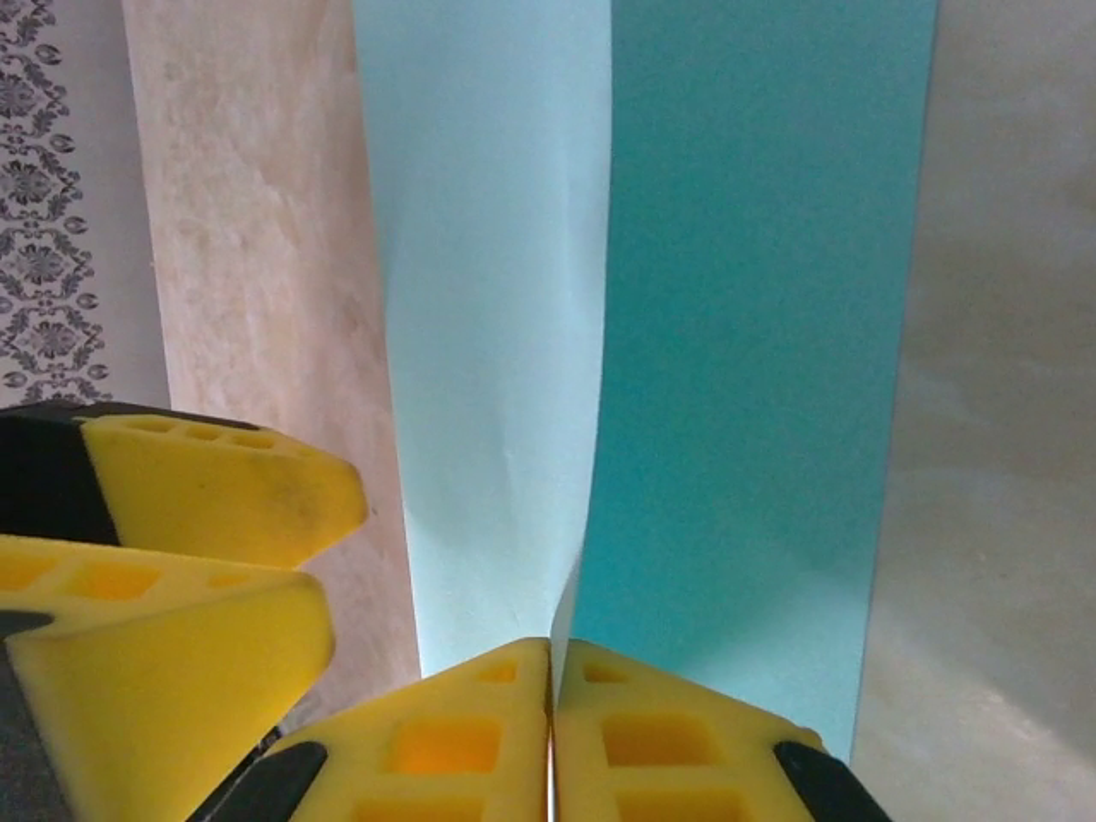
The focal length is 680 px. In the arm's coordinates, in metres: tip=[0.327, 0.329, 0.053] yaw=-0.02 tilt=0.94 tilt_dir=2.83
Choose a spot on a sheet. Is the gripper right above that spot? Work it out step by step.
Sheet: at (752, 341)
Where the gripper would land: (736, 589)
Error right in the picture ≈ 0.001 m
Error up in the picture ≈ 0.043 m
Picture right, in the arm's axes = (cos(yaw), sin(yaw)) = (cos(-0.02), sin(-0.02)) = (1.000, -0.020)
Picture up, in the arm's axes = (-sin(yaw), cos(yaw)) = (0.020, 1.000)
Move = error right × picture right + error up × picture up = 0.001 × (1.000, -0.020) + 0.043 × (0.020, 1.000) = (0.002, 0.043) m
Target = tip + move = (0.327, 0.329) + (0.002, 0.043) = (0.329, 0.372) m
Length of the move = √(0.002² + 0.043²) = 0.043 m
Lined up (within 0.02 m)? 0.043 ≥ 0.02, so no
